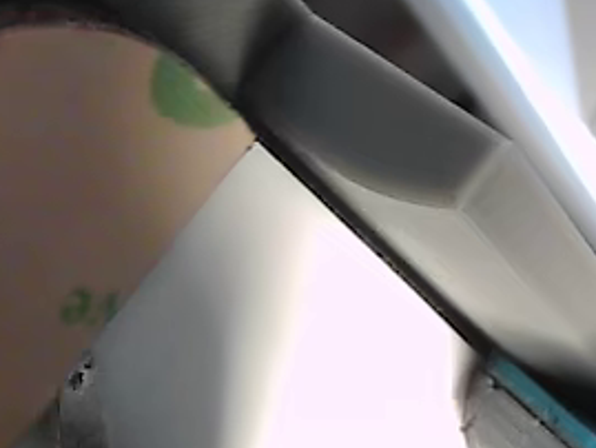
Along the camera's viewing axis, point 574,174 is 13 inches out.
Along the camera's viewing axis, point 402,21 is 11 inches out.
Along the camera's viewing axis, point 247,69 is 5 inches out.
Along the camera's viewing axis, point 182,411 is 5 inches out.
Along the camera's viewing axis, point 162,189 is 4 inches out.
